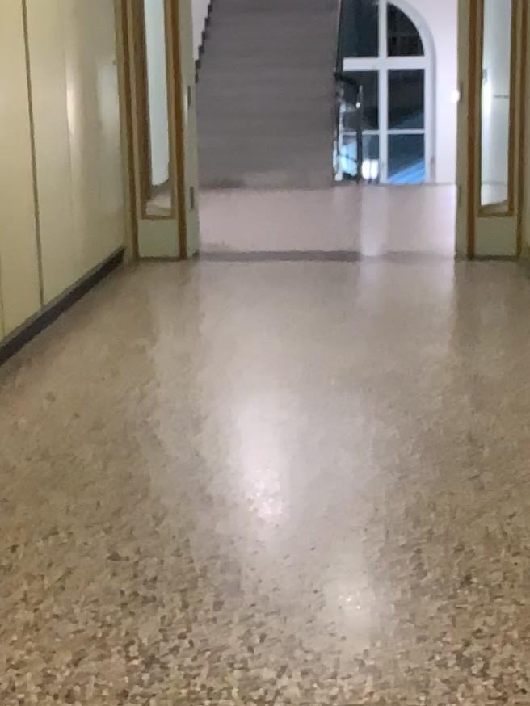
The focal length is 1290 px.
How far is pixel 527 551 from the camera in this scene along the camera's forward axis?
12.1 ft

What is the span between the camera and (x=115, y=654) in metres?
3.15

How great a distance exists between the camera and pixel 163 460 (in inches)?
178

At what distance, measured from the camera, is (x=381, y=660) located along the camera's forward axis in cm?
309
